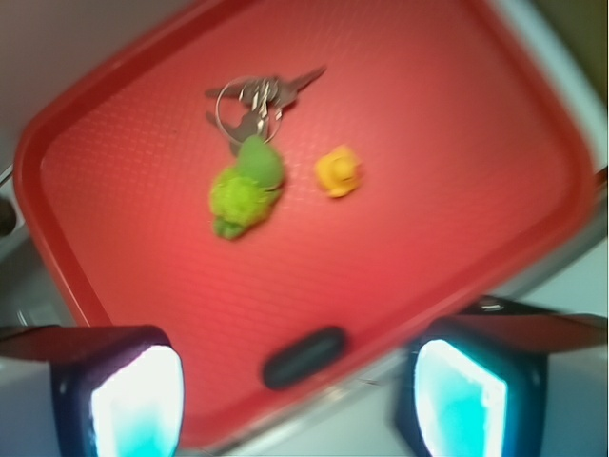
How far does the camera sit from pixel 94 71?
241 mm

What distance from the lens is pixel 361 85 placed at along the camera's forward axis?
238 millimetres

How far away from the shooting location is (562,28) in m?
0.218

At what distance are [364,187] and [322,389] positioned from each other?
154mm

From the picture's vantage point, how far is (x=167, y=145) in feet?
0.821

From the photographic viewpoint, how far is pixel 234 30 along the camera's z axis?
0.807 ft

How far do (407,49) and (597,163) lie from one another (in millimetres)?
171

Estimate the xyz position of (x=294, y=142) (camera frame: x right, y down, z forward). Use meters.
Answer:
(0.004, -0.070, 0.242)

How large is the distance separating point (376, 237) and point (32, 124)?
0.975 feet

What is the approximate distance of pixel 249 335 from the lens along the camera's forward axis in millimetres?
245

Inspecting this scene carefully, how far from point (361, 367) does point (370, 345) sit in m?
0.019

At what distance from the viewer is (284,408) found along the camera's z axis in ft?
0.760

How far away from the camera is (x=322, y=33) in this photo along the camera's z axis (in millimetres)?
241

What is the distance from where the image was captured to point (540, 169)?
0.744ft

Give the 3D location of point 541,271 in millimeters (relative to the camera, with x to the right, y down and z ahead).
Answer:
(193, 30, 226)

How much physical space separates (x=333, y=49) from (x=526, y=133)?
163 millimetres

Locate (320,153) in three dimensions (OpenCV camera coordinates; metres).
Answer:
(0.024, -0.061, 0.240)

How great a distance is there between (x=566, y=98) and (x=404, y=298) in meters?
0.206
